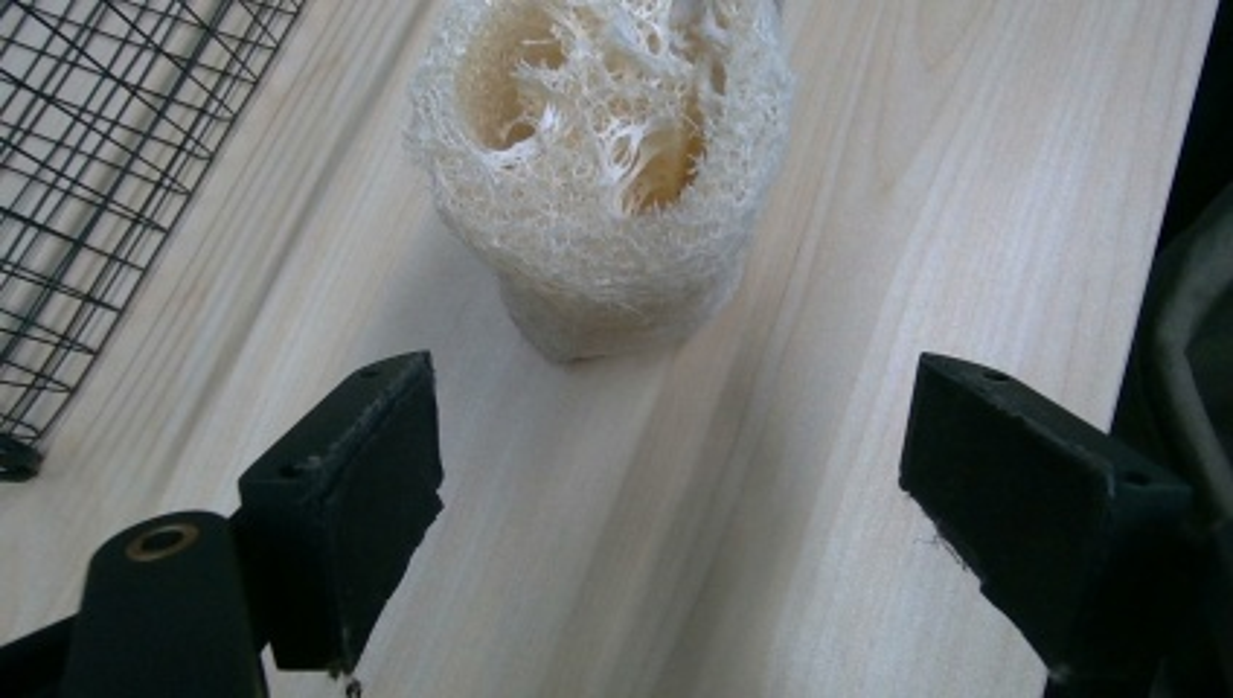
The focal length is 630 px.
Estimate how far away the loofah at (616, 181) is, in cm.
9.6
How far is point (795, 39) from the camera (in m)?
0.184
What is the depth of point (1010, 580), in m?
0.077
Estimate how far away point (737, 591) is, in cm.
15.3
